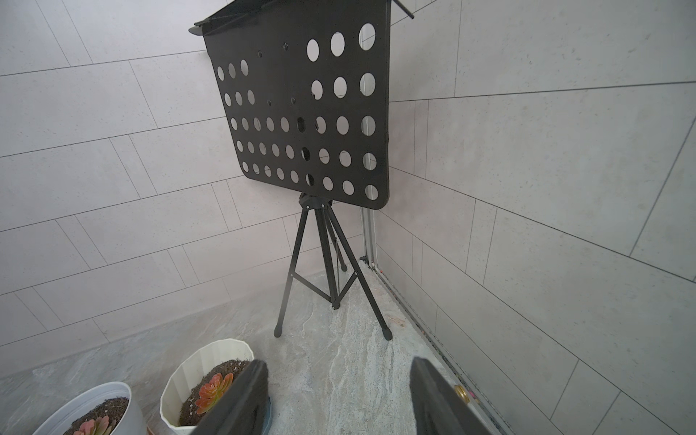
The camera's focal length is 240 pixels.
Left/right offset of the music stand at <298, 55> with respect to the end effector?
0.059 m to the left
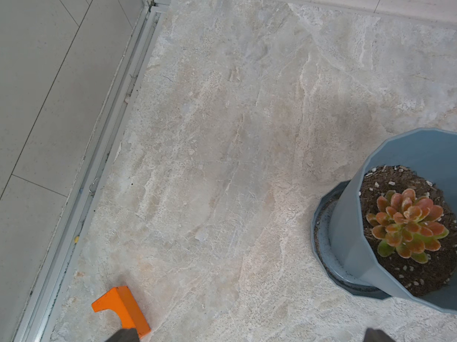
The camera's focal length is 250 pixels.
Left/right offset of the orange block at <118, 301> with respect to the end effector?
0.141 m to the left
